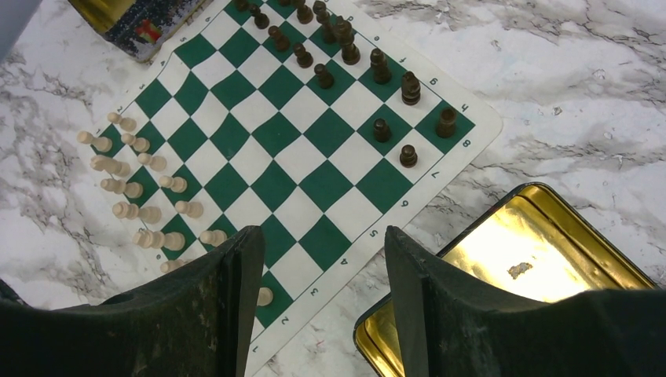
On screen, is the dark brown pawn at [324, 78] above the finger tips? yes
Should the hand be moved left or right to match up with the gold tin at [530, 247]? right
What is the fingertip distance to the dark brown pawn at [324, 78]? 215 mm
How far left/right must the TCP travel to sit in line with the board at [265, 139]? 64 mm to the left
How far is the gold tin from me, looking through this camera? 263 mm
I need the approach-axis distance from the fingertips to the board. 175 mm
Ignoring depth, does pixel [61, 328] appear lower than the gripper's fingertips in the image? yes
